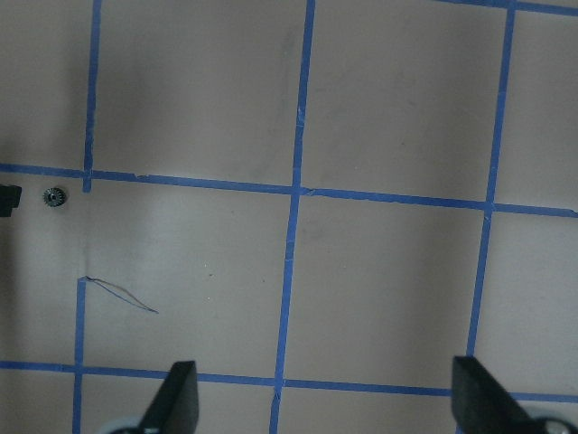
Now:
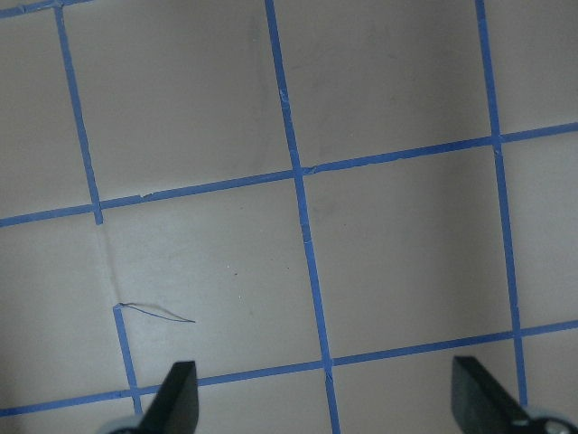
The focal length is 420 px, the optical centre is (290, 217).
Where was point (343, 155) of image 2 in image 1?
[343, 185]
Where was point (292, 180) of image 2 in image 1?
[289, 196]
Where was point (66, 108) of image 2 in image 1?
[81, 69]
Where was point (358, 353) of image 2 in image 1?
[311, 380]
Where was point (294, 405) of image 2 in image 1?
[236, 417]
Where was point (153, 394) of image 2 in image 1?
[96, 375]
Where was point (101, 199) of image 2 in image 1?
[94, 168]
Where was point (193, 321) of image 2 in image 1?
[156, 311]
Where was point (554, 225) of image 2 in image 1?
[522, 299]
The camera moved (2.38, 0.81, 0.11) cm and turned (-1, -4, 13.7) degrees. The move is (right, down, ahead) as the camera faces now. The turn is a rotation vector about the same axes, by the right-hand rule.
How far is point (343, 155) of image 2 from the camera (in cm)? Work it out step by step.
Same point in image 1: (343, 185)
Lens distortion: small
Without the rotation = (343, 185) rotated by (1, 4, -13.7) degrees = (363, 162)
Disparity in x = 363 - 343 = 20 px
Pixels from centre = 363 - 290 = 73 px
Depth = (focal length × move right - pixels from centre × move ahead) / disparity = (420 × 2.38 - 73 × 0.11) / 20 = (999.6 - 8.03) / 20 = 991.57 / 20 = 49.6 cm
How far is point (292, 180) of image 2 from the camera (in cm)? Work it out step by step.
Same point in image 1: (289, 196)
Lens distortion: small
Without the rotation = (289, 196) rotated by (1, 4, -13.7) degrees = (312, 186)
Disparity in x = 312 - 292 = 20 px
Pixels from centre = 312 - 290 = 22 px
Depth = (focal length × move right - pixels from centre × move ahead) / disparity = (420 × 2.38 - 22 × 0.11) / 20 = (999.6 - 2.42) / 20 = 997.18 / 20 = 49.9 cm
